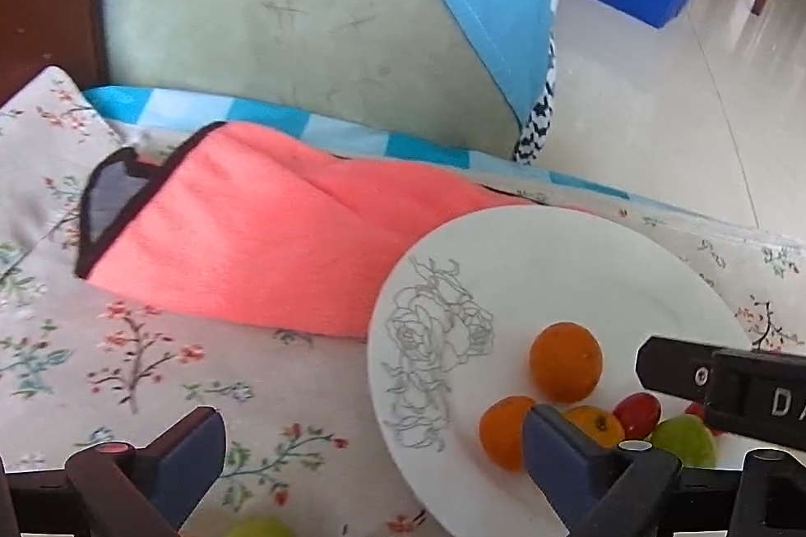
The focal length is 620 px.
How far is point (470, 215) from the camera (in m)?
0.310
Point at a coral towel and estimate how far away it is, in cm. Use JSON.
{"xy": [253, 225], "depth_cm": 28.5}
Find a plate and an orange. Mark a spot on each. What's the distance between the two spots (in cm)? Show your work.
Plate: pixel (464, 303), depth: about 28.4 cm
Orange: pixel (564, 352), depth: about 24.6 cm
Gap in the image plane: about 4.1 cm
Depth gap = 28.4 - 24.6 = 3.8 cm
Total distance = sqrt(gap in the image plane^2 + depth gap^2) = sqrt(4.1^2 + 3.8^2) = 5.6 cm
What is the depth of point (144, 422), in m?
0.233
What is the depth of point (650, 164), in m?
1.019
